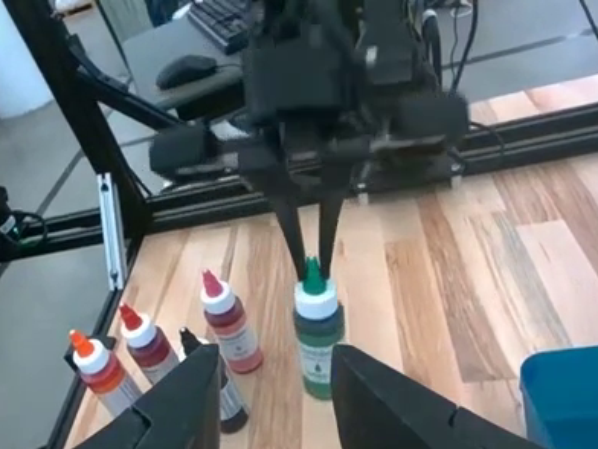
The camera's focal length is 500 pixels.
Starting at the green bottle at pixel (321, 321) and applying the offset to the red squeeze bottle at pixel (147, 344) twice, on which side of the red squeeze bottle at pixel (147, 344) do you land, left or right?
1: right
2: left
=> 2: left
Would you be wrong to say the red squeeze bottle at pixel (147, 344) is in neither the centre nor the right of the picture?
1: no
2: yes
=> 1: no
